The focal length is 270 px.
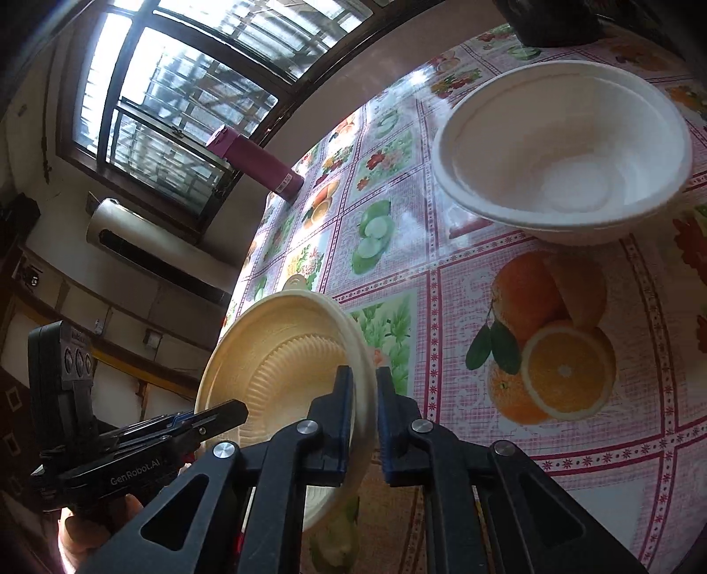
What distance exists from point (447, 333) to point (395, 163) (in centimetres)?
21.5

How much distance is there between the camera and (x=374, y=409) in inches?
3.87

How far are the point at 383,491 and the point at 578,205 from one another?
20.0cm

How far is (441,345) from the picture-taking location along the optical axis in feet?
0.49

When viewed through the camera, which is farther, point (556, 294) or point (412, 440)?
point (556, 294)

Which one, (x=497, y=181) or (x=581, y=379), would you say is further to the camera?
(x=497, y=181)

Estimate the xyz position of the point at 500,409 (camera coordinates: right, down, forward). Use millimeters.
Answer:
(66, 50, 109)

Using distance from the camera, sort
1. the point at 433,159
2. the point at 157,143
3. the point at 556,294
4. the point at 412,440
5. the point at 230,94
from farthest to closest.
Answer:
1. the point at 157,143
2. the point at 230,94
3. the point at 433,159
4. the point at 556,294
5. the point at 412,440

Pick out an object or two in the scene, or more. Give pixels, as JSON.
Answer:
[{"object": "window", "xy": [176, 88]}]

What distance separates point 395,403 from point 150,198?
231.9 cm

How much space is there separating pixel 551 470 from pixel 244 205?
178.6 centimetres

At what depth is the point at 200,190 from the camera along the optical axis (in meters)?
1.59

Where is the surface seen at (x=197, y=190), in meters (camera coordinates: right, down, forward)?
(-1.185, -0.828, 1.593)

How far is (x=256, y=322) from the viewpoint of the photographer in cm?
17.8

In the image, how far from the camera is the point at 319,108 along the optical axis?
985 mm

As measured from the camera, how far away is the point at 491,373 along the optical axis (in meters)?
0.12

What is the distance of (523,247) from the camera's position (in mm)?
133

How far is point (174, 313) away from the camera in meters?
1.70
